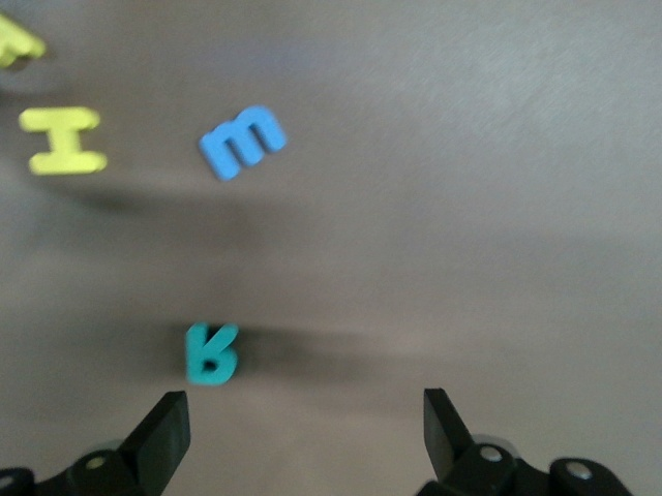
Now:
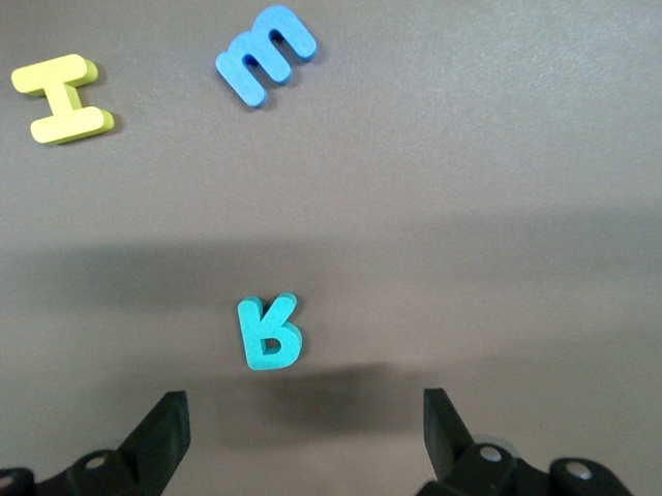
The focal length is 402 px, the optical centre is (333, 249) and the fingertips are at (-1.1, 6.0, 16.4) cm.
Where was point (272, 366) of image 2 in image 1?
[208, 382]
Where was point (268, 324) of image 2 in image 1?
[210, 349]
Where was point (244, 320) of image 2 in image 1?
[189, 345]
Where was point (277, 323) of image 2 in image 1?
[218, 348]
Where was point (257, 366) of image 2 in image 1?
[194, 381]
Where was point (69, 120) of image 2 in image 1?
[68, 159]
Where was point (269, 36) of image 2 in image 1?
[249, 127]
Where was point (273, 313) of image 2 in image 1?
[216, 340]
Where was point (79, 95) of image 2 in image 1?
[80, 140]
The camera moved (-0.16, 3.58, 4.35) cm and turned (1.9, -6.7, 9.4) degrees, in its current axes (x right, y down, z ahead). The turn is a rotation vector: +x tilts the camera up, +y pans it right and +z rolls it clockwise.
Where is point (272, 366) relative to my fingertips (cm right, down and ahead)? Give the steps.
Same point in image 1: (208, 382)
Lens distortion: small
Without the rotation = (208, 382) rotated by (-1.9, 6.7, -9.4) degrees = (280, 408)
Shift in y = 408 − 366 = 42 px
Pixels from centre = 408 − 249 = 159 px
Depth = (focal length × move down − pixels from centre × move ahead) ÷ shift = (402 × 3.58 − 159 × 4.35) ÷ 42 = (1439.16 − 691.65) ÷ 42 = 747.51 ÷ 42 = 17.8 cm
Right of the camera = (x − centre x) × depth ÷ focal length = (272 − 333) × 17.8 ÷ 402 = -2.7 cm
Down from the camera = (y − centre y) × depth ÷ focal length = (366 − 249) × 17.8 ÷ 402 = 5.2 cm
Offset = (right, down, depth) − fingertips = (-2.7, 5.2, 17.8) − (-1.1, 6.0, 16.4) = (-1.6, -0.8, 1.4) cm
Would the fingertips close on that exact spot? no
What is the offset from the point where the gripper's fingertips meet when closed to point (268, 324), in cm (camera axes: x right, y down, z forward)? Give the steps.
Same point in image 1: (210, 349)
Lens distortion: small
Without the rotation = (210, 349) rotated by (-1.9, 6.7, -9.4) degrees = (277, 375)
Shift in y = 375 − 324 = 51 px
Pixels from centre = 375 − 249 = 126 px
Depth = (focal length × move down − pixels from centre × move ahead) ÷ shift = (402 × 3.58 − 126 × 4.35) ÷ 51 = (1439.16 − 548.1) ÷ 51 = 891.06 ÷ 51 = 17.5 cm
Right of the camera = (x − centre x) × depth ÷ focal length = (268 − 333) × 17.5 ÷ 402 = -2.8 cm
Down from the camera = (y − centre y) × depth ÷ focal length = (324 − 249) × 17.5 ÷ 402 = 3.3 cm
Offset = (right, down, depth) − fingertips = (-2.8, 3.3, 17.5) − (-1.1, 6.0, 16.4) = (-1.7, -2.7, 1.1) cm
Would the fingertips close on that exact spot? no
